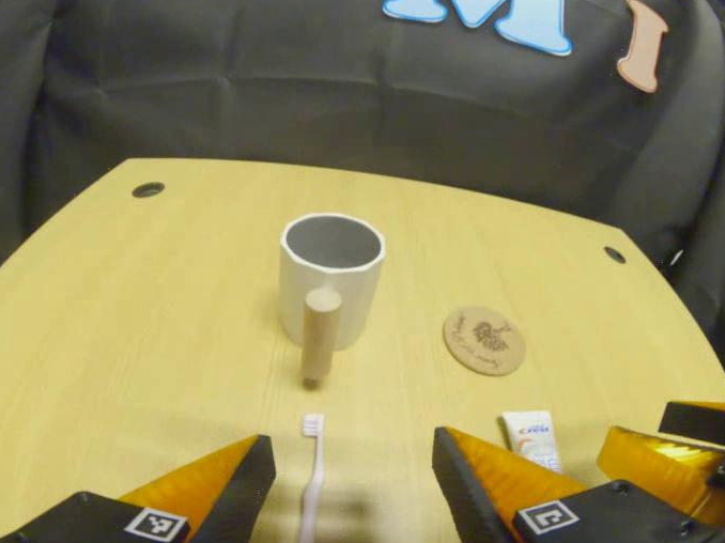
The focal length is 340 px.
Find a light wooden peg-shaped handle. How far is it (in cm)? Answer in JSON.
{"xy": [322, 299], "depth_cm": 20.0}
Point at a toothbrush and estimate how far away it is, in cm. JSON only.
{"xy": [312, 422], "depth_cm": 23.7}
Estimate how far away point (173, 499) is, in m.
0.080
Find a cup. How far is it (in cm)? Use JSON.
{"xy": [332, 241], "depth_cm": 30.1}
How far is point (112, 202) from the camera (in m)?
0.456
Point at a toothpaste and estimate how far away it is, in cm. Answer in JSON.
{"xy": [531, 438], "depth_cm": 22.4}
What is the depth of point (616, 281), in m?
0.440
